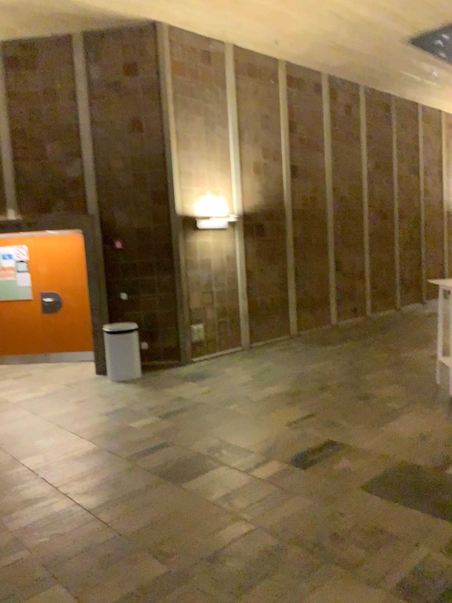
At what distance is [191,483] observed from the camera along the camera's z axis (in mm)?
3506

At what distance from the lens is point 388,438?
4.04 metres

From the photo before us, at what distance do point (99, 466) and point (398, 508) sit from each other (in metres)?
2.18

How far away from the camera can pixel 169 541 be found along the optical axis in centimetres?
284

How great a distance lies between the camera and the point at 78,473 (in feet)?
12.3

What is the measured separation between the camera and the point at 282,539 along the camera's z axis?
9.11ft

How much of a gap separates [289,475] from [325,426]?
1.00m

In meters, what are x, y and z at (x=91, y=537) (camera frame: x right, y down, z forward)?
(-0.78, 1.42, 2.93)

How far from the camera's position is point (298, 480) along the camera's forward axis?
345 centimetres

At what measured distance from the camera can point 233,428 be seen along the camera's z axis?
4.50 meters

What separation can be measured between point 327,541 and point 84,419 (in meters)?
2.87

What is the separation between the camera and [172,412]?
4.99m

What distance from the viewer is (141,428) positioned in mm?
4570

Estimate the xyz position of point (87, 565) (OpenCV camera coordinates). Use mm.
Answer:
(-740, 1450, 2682)

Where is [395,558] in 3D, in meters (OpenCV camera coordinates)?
(0.87, 1.35, 2.56)
